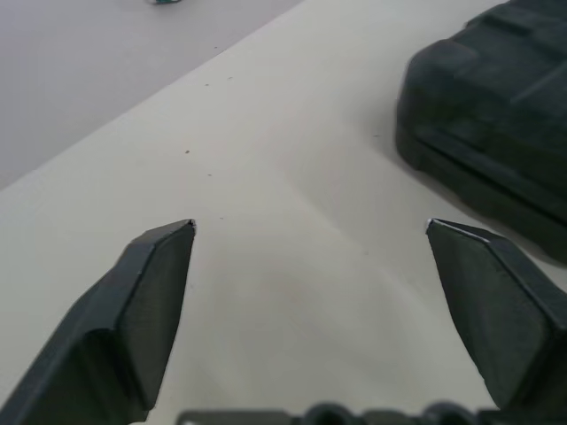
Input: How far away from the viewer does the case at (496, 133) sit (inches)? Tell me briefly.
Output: The case at (496, 133) has a depth from the camera of 6.5 in.
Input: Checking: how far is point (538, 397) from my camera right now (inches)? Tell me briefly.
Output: Relative to the camera, point (538, 397) sits at a depth of 2.4 in.
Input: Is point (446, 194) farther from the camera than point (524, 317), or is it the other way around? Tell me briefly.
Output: Checking point (446, 194) against point (524, 317), the farther from the camera turns out to be point (446, 194).
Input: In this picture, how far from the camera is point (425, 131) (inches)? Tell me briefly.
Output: The range from the camera to point (425, 131) is 7.4 in.
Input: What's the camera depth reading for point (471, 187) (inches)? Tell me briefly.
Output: The depth of point (471, 187) is 7.3 in.
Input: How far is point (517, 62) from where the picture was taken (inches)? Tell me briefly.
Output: The distance between the lens and point (517, 62) is 6.7 in.
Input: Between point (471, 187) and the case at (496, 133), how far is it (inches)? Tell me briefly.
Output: The case at (496, 133) and point (471, 187) sit about 1.2 in from each other.
